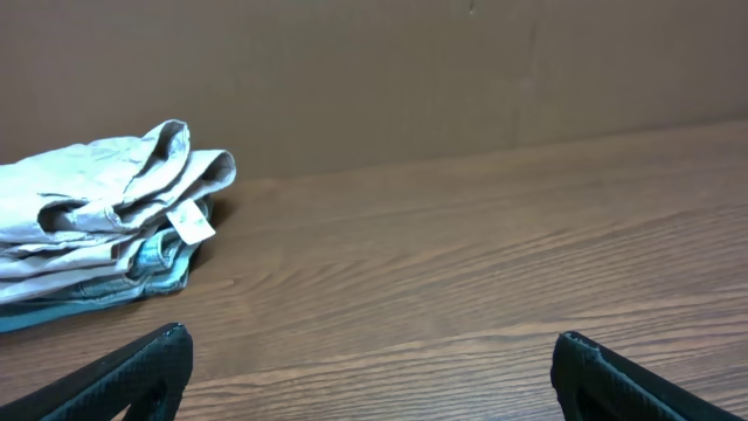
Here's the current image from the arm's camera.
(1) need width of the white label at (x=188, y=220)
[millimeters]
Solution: roughly 31 millimeters
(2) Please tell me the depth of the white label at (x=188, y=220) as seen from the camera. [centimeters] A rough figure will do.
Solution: roughly 40 centimeters
